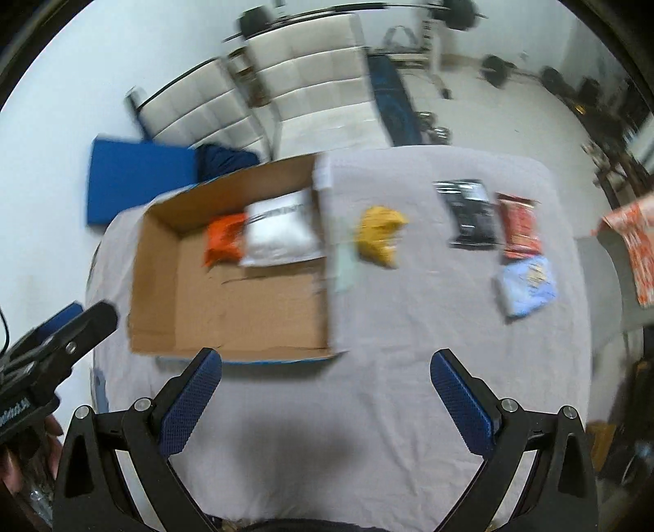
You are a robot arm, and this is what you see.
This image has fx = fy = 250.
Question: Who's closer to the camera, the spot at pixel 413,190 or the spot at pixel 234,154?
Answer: Should be the spot at pixel 413,190.

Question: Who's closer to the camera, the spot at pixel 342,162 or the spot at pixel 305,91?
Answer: Should be the spot at pixel 342,162.

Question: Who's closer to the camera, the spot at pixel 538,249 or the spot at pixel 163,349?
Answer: Should be the spot at pixel 538,249.

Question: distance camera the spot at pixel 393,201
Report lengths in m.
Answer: Looks like 0.363 m.

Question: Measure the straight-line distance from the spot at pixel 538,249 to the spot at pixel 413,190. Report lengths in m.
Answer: That's roughly 0.225 m.

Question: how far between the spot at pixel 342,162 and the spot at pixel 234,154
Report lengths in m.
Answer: It comes to 0.603 m.

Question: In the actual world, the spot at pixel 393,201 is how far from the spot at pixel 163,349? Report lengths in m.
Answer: About 0.452 m apart.

